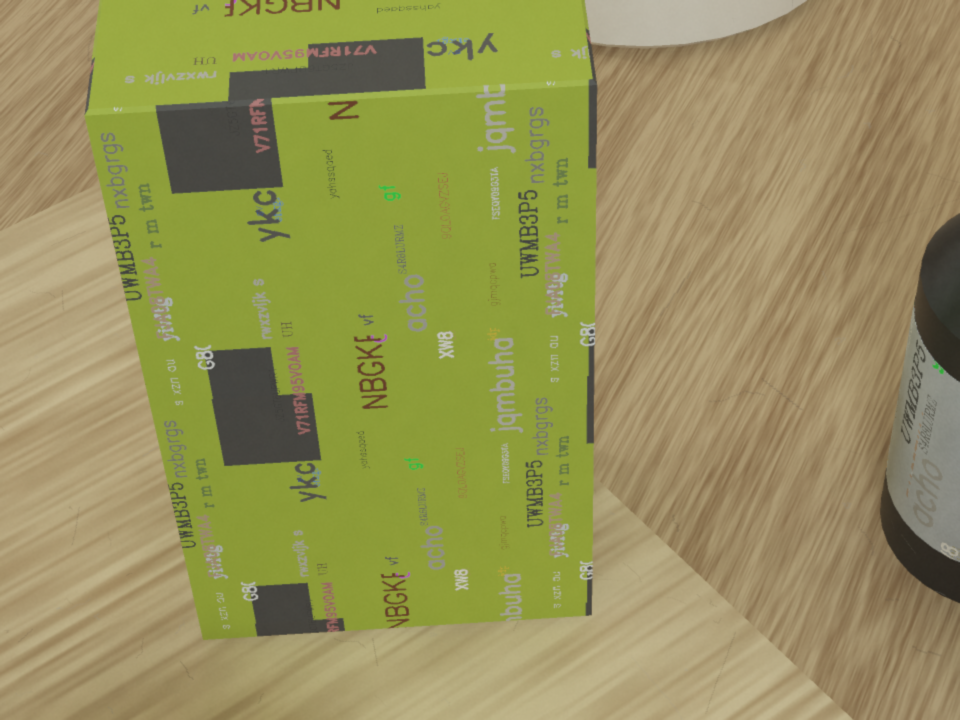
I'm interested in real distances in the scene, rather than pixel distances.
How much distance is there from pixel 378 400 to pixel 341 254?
43 mm

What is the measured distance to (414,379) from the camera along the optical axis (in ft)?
1.40

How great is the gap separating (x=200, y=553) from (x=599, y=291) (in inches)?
6.18

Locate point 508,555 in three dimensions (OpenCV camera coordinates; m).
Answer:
(0.007, 0.046, 0.471)

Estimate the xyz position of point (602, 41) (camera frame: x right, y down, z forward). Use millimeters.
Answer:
(39, -101, 640)

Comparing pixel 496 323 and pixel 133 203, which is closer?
pixel 133 203

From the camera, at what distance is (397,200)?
39.0cm

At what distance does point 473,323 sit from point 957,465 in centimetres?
12.3

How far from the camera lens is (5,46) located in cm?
65.7

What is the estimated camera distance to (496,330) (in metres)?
0.42

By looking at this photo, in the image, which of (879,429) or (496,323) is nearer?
(496,323)

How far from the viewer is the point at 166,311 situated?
408 millimetres

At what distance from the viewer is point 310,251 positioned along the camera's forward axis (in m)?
0.40

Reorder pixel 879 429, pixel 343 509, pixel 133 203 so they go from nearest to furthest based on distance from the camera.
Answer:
pixel 133 203
pixel 343 509
pixel 879 429

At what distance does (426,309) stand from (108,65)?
8.1cm

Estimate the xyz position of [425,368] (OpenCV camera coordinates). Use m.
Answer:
(-0.011, 0.002, 0.424)

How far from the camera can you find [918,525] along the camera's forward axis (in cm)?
48.3

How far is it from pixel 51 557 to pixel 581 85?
212 millimetres

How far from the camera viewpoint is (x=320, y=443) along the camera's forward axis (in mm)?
439

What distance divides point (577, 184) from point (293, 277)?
0.198ft

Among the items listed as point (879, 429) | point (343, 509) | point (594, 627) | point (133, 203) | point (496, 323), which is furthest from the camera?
point (879, 429)

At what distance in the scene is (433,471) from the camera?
0.45 metres
